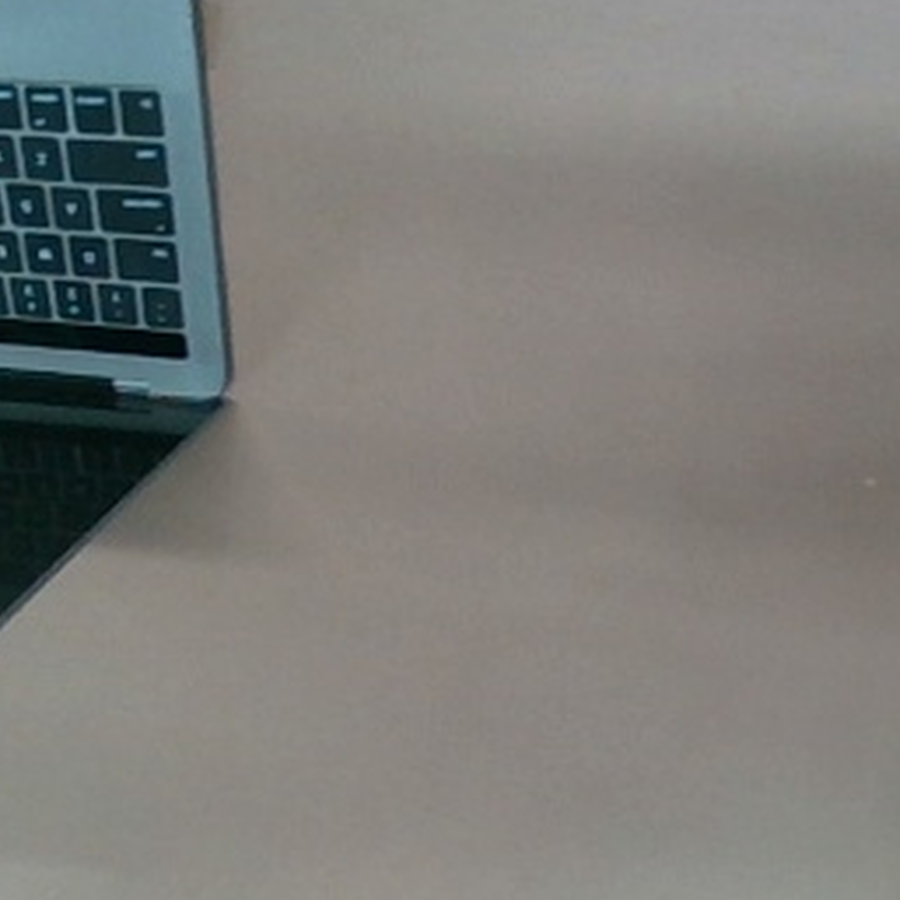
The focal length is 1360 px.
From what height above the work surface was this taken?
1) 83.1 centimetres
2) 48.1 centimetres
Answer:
2
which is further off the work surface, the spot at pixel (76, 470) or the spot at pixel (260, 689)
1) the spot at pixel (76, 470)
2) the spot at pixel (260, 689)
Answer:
1
